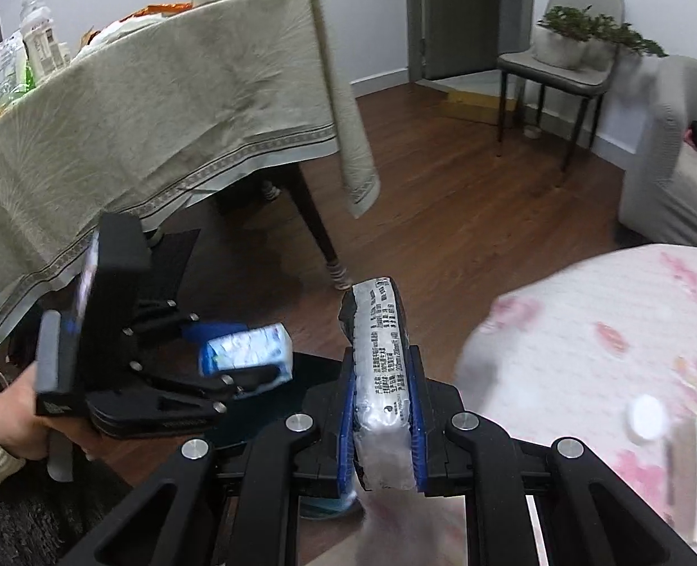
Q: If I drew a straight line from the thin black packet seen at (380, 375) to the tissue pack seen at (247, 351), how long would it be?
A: 7.5 inches.
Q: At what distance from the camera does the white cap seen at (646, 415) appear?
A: 5.4 inches.
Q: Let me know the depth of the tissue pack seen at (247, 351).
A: 10.5 inches.
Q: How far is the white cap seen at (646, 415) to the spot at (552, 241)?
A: 37.1 inches.
